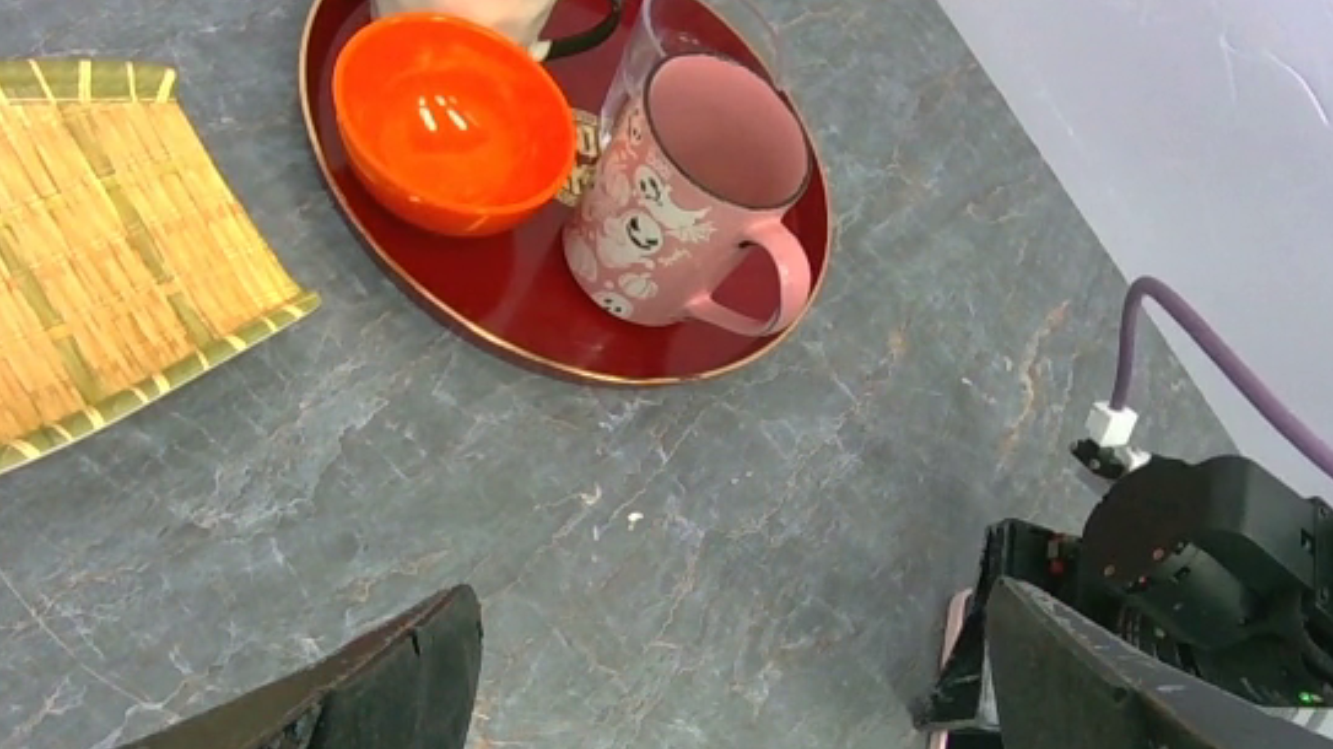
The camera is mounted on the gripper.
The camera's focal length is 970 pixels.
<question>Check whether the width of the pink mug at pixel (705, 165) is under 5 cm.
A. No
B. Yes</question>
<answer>A</answer>
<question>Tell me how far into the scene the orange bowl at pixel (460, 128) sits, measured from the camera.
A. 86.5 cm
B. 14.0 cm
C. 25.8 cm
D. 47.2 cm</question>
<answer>D</answer>
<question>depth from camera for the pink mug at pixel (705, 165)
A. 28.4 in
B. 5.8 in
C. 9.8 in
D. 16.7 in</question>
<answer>D</answer>
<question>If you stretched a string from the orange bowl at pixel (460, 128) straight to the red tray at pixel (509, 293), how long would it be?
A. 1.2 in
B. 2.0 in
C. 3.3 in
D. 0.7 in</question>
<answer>C</answer>
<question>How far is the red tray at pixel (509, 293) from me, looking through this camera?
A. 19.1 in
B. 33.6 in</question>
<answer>A</answer>
